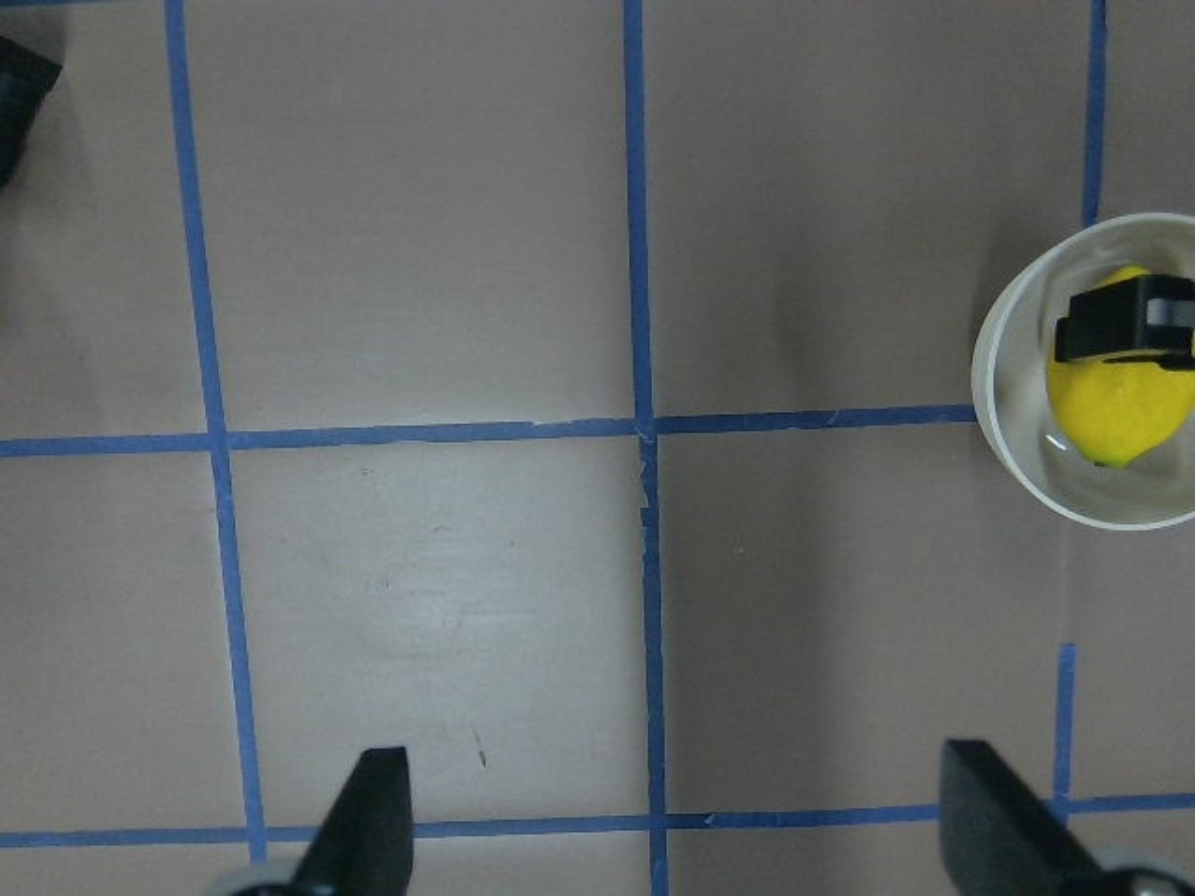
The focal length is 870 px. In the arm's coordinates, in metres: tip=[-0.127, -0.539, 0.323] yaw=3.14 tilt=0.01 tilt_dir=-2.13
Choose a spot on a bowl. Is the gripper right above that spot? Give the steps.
Bowl: pixel (1151, 493)
Going straight down, the gripper lands at: (625, 492)
Gap right in the picture: about 0.267 m
Gap up in the picture: about 0.000 m
Picture right, in the arm's axes = (cos(yaw), sin(yaw)) = (cos(3.14), sin(3.14)) = (-1.000, 0.002)
Picture up, in the arm's axes = (-sin(yaw), cos(yaw)) = (-0.002, -1.000)
Move = gap right * picture right + gap up * picture up = 0.267 * (-1.000, 0.002) + 0.000 * (-0.002, -1.000) = (-0.267, 0.001) m
Goal = tip + move = (-0.127, -0.539) + (-0.267, 0.001) = (-0.394, -0.538) m
Distance to move = sqrt((-0.267)^2 + 0.001^2) = 0.267 m
Lined up (within 0.02 m)? 0.267 >= 0.02, so no
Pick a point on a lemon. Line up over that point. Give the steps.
Lemon: pixel (1117, 411)
Going straight down, the gripper lands at: (625, 492)
Gap right in the picture: about 0.239 m
Gap up in the picture: about 0.044 m
Picture right, in the arm's axes = (cos(yaw), sin(yaw)) = (cos(3.14), sin(3.14)) = (-1.000, 0.002)
Picture up, in the arm's axes = (-sin(yaw), cos(yaw)) = (-0.002, -1.000)
Move = gap right * picture right + gap up * picture up = 0.239 * (-1.000, 0.002) + 0.044 * (-0.002, -1.000) = (-0.239, -0.044) m
Goal = tip + move = (-0.127, -0.539) + (-0.239, -0.044) = (-0.366, -0.583) m
Distance to move = sqrt((-0.239)^2 + (-0.044)^2) = 0.243 m
Already lined up (within 0.02 m)? 0.243 >= 0.02, so no
